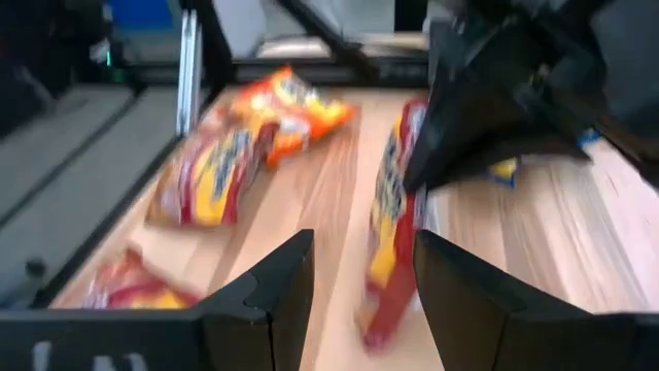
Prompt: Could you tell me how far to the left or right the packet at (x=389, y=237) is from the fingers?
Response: Estimate: 17mm right.

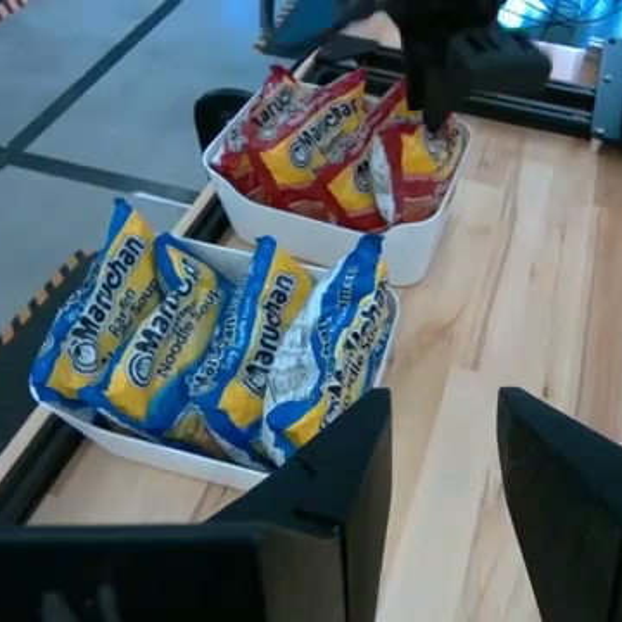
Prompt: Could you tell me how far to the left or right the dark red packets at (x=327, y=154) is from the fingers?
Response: Estimate: 64mm left.

